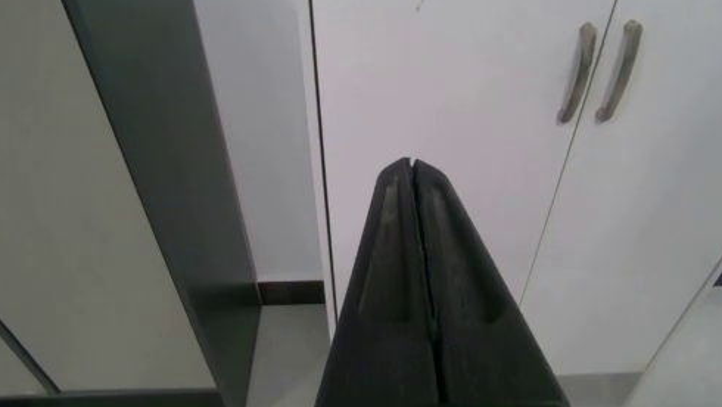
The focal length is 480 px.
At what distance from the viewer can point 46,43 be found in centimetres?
39.3

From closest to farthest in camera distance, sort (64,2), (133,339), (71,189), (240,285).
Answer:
(64,2) → (71,189) → (133,339) → (240,285)

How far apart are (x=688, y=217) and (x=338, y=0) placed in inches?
18.20

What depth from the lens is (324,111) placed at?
0.432 m

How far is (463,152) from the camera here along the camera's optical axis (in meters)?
0.474

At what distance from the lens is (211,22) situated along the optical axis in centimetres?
67.0

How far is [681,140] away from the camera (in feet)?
1.561

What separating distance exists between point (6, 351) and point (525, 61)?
0.772 m

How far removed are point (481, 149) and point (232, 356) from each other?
565mm

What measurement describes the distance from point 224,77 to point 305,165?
19.8cm

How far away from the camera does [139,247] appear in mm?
546

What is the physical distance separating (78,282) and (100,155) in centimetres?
21.2

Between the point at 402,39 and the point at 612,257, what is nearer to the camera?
the point at 402,39

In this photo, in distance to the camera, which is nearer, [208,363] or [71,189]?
[71,189]

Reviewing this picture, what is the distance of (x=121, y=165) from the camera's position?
0.470 m

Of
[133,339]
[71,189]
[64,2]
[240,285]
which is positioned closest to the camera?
[64,2]

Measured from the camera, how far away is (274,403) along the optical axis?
36.28 inches

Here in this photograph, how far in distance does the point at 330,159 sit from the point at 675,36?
0.316 meters

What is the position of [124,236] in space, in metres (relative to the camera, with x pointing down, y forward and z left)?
(0.036, 0.536, 0.256)

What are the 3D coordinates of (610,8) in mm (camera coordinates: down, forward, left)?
(-156, 384, -200)

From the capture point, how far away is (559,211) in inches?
21.09

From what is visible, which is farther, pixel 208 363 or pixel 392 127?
pixel 208 363

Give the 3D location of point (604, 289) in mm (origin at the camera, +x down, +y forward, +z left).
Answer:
(113, 636, -320)
